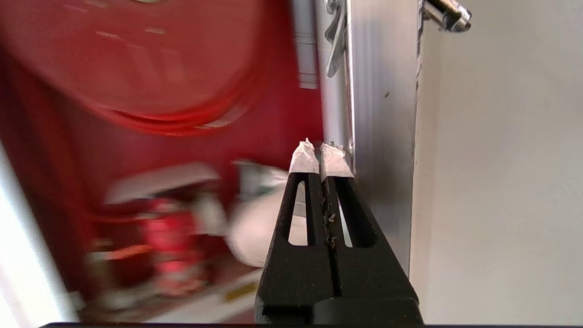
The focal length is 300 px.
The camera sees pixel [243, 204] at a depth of 733 millimeters.
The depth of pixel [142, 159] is 661 millimeters.
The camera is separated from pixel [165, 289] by 663 millimeters.
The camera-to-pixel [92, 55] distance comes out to 447 millimeters.
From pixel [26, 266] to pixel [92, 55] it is 355 millimeters.
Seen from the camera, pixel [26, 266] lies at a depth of 485 millimeters.
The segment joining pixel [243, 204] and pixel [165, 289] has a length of 250 millimeters.
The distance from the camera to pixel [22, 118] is 486 millimeters.
